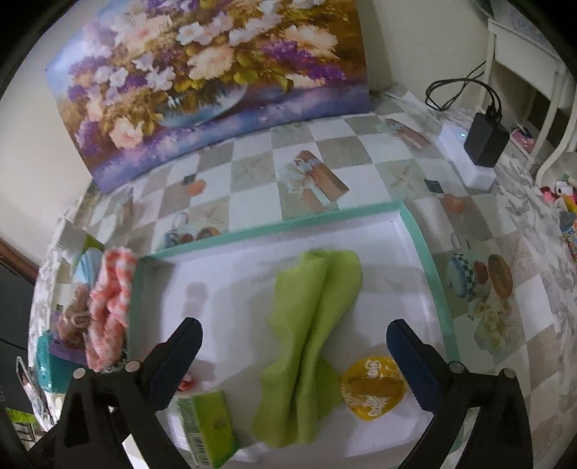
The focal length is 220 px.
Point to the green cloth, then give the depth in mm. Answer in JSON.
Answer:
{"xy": [314, 343], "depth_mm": 152}

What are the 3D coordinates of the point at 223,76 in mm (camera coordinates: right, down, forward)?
(-106, -276, 250)

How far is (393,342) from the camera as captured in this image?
3.75 inches

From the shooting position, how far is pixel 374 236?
20.5 centimetres

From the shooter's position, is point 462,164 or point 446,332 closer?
point 446,332

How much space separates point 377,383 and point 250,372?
4.13 inches

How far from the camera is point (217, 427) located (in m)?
0.126

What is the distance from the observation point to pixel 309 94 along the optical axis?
288mm

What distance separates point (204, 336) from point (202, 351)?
0.014 m

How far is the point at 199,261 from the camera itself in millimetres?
227

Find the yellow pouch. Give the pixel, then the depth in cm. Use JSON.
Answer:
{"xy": [373, 388], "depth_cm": 13.3}

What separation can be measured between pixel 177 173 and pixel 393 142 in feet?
1.116

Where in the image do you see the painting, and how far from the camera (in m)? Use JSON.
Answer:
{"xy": [202, 72], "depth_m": 0.238}

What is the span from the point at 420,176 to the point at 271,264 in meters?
0.210

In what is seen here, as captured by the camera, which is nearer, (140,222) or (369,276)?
(369,276)

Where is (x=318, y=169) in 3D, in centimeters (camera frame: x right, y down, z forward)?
(3.2, -10.4, 25.8)

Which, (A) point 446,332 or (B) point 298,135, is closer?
(A) point 446,332

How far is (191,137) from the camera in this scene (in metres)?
0.323

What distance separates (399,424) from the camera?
12.6 cm

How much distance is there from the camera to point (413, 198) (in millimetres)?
218

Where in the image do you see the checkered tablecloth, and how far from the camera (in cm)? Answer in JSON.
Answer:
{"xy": [325, 144], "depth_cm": 27.9}

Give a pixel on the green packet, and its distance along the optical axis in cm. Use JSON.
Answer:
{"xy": [206, 426], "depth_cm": 11.6}
